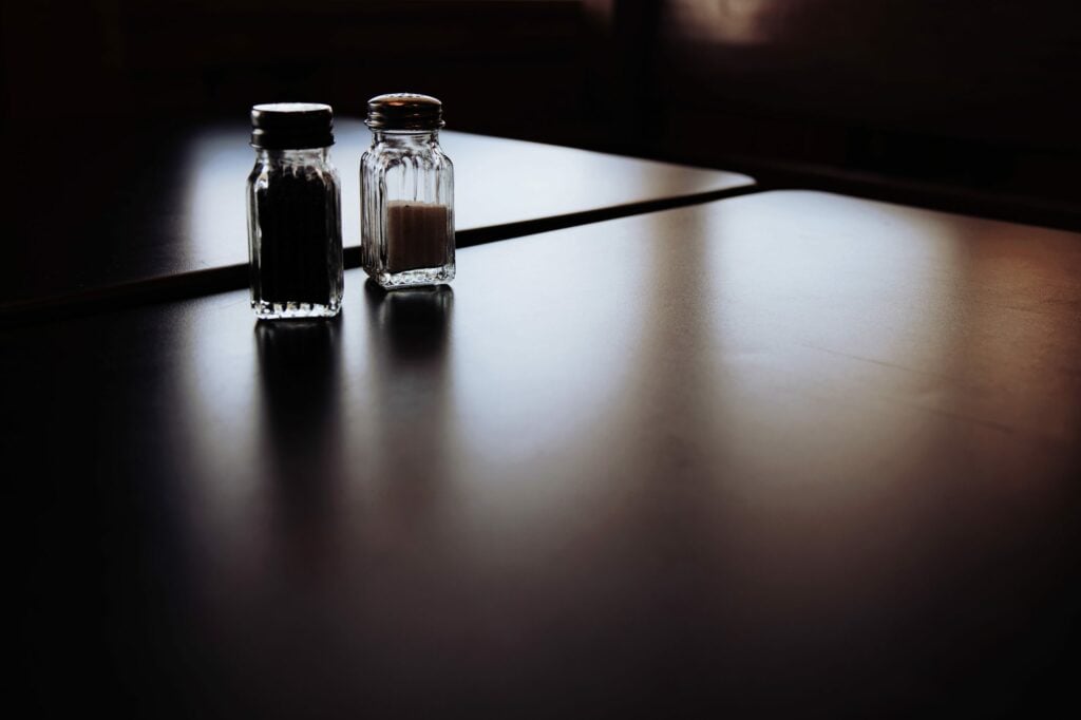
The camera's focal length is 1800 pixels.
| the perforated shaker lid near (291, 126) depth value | 82.1 cm |
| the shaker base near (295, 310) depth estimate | 83.6 cm |
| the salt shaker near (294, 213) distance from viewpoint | 83.3 cm |
